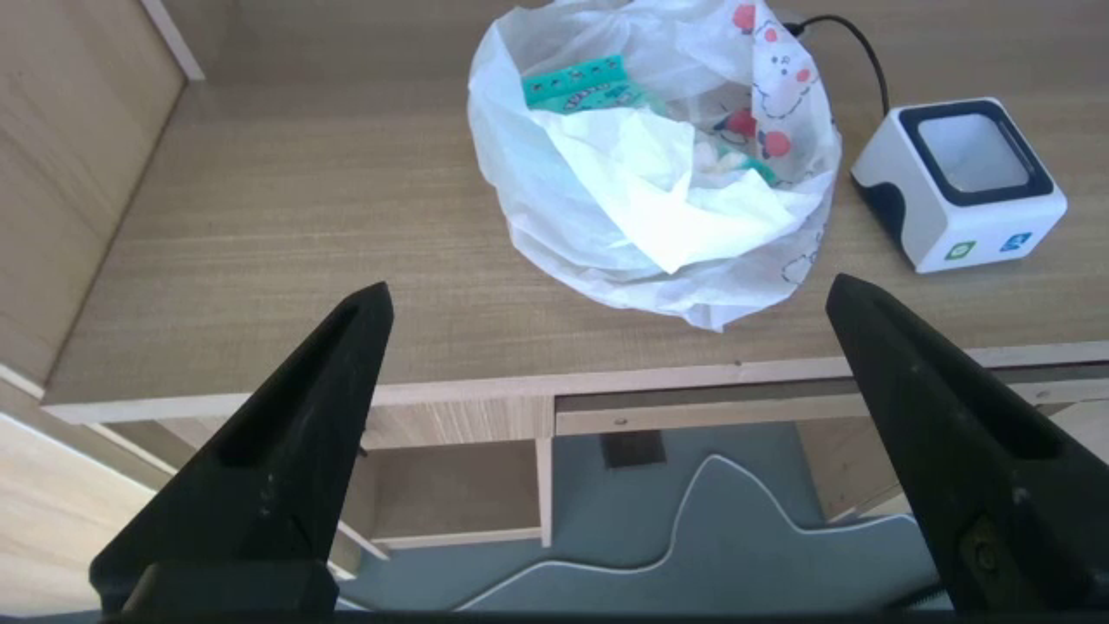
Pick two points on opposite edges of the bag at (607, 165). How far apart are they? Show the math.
True span ≈ 25.6 cm
Endpoints: (480, 165), (837, 165)
Apparent span = 837 − 480 = 357 px
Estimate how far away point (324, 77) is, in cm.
52.0
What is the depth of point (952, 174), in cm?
40.0
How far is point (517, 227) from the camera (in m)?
0.385
